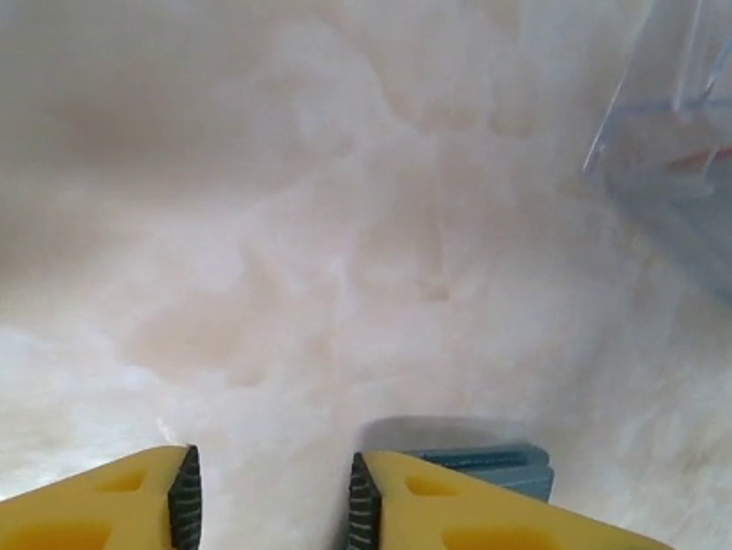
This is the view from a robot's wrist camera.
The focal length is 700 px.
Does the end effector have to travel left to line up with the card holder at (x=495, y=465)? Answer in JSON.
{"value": false}
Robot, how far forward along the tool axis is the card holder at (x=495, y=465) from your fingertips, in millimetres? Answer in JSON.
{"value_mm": 80}
